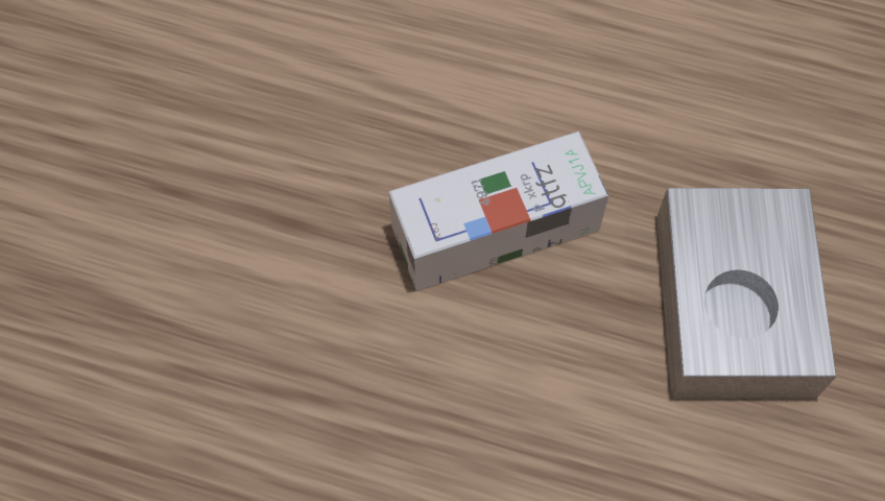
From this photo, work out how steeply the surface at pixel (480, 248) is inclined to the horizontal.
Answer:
~90°
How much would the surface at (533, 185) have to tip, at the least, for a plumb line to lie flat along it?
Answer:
~90°
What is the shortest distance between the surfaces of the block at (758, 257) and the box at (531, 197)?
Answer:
~2.7 cm
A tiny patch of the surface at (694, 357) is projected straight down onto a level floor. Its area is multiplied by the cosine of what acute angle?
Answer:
~0°
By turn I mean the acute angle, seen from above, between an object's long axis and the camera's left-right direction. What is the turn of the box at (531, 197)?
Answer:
~20°
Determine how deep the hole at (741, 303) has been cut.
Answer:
~1.5 cm
